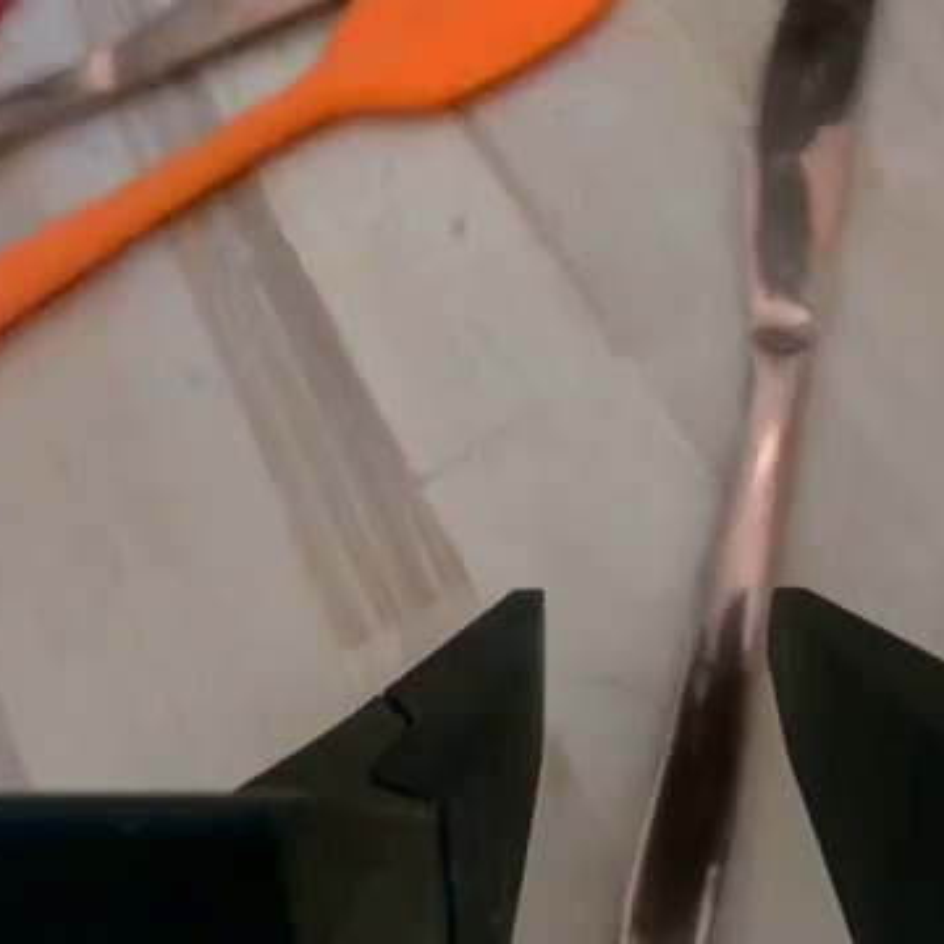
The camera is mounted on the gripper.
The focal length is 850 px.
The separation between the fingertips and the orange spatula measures 13.6 centimetres.
